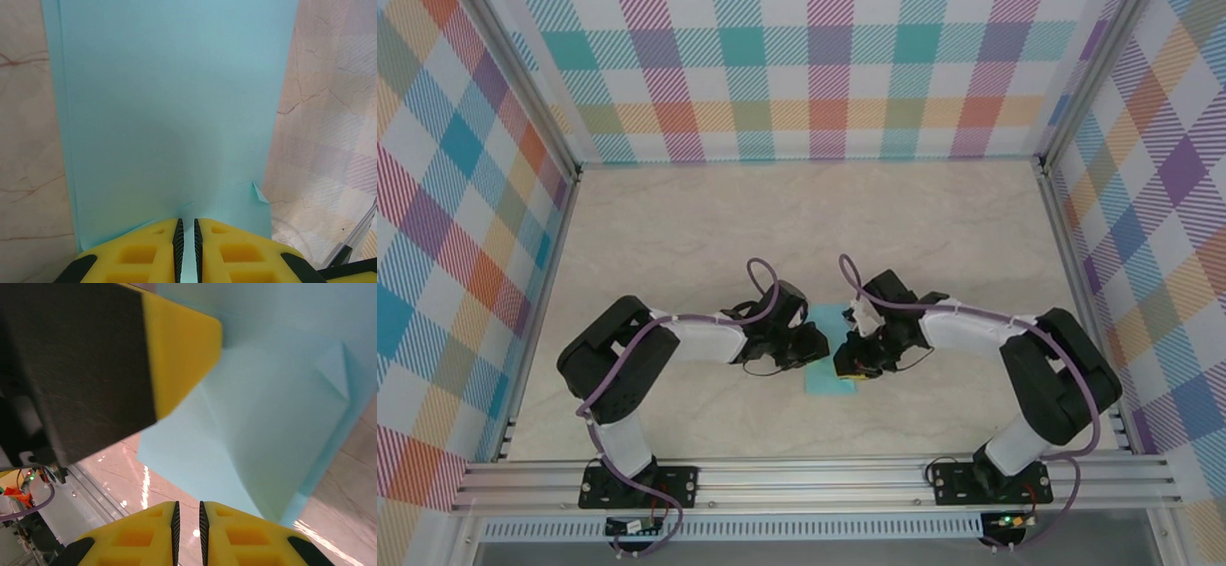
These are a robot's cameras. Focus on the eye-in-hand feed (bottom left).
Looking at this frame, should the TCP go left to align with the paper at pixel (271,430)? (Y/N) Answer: N
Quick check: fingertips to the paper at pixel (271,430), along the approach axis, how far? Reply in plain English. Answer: Counting only the direction the gripper points, the paper at pixel (271,430) is ahead of the jaw tips by 17 mm.
